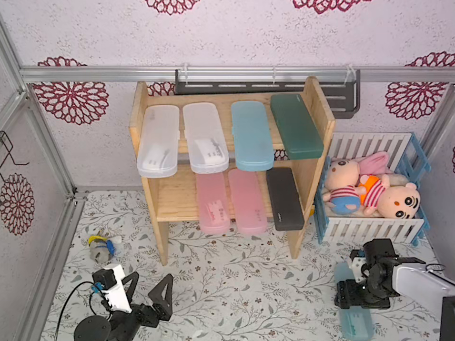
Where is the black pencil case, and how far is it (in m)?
(286, 204), 0.896 m
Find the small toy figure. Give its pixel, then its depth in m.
(101, 250), 1.018 m
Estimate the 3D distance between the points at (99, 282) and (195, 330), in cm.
37.5
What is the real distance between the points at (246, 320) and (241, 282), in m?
0.12
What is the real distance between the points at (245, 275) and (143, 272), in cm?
29.8
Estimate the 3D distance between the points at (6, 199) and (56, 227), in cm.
28.5
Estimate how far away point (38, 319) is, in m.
0.96
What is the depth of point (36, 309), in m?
0.97
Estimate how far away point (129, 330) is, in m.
0.65
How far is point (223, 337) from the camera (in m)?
0.90
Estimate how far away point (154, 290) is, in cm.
66.4
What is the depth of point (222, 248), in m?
1.09
